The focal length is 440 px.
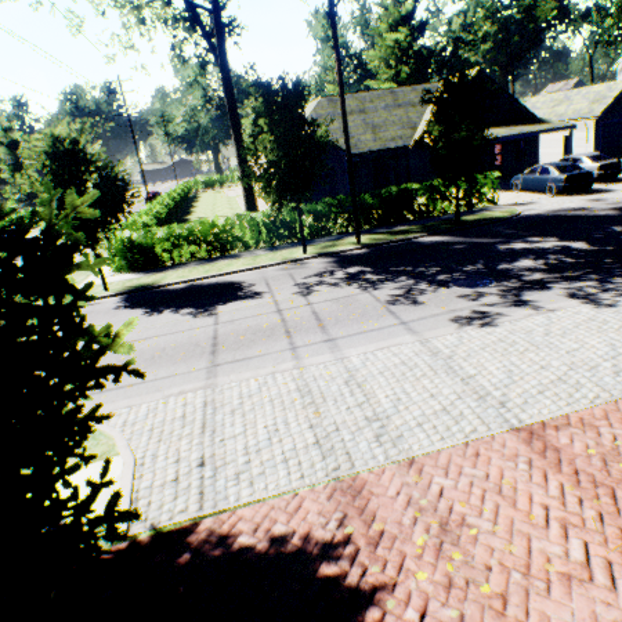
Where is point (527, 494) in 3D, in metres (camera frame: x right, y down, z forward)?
(2.49, 2.09, 5.23)

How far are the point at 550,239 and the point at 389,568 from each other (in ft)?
47.1

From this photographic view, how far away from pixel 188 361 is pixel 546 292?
8.97 metres

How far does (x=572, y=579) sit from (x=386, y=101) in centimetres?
3466

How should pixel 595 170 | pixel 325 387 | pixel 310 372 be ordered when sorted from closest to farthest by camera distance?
1. pixel 325 387
2. pixel 310 372
3. pixel 595 170

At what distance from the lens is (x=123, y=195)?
647 inches

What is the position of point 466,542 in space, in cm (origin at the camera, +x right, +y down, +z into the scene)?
(160, 237, 471)

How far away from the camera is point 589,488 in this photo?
5.13 m

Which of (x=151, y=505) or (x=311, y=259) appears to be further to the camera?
(x=311, y=259)

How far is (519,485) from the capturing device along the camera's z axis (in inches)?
212

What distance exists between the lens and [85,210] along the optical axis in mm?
3945

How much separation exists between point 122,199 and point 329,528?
1495 centimetres

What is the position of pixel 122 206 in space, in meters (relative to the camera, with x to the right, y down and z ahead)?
(-6.98, -3.88, 16.14)

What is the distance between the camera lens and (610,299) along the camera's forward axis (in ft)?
33.4

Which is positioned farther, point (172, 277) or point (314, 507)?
point (172, 277)

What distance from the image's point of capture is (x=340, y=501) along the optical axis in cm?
574

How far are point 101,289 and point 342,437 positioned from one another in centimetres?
1425

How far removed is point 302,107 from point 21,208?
76.4 m

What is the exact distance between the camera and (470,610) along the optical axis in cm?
398

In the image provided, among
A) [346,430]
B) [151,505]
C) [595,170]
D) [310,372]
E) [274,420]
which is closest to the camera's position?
[151,505]

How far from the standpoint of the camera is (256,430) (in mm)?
7415

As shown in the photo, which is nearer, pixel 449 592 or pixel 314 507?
pixel 449 592

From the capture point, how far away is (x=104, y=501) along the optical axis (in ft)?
20.9
